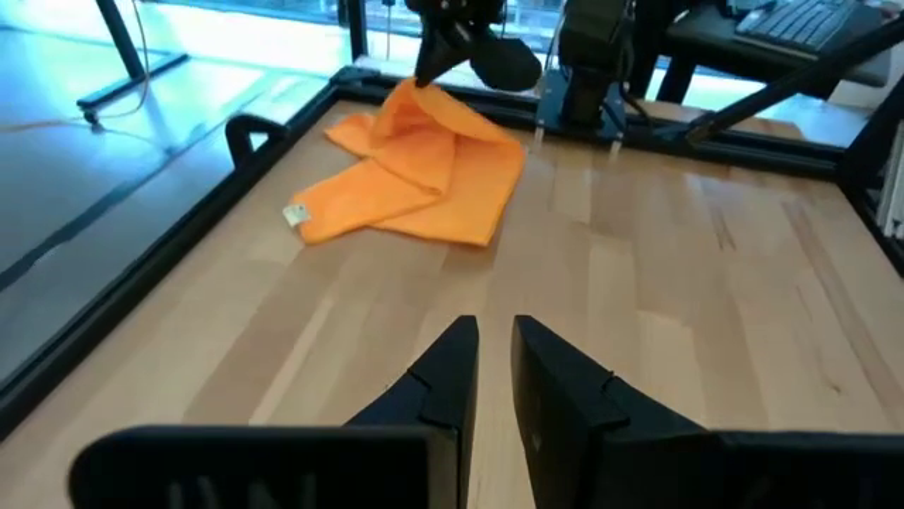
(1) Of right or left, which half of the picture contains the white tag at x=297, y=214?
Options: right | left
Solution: left
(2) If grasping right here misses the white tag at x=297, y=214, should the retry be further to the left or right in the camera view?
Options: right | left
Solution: left
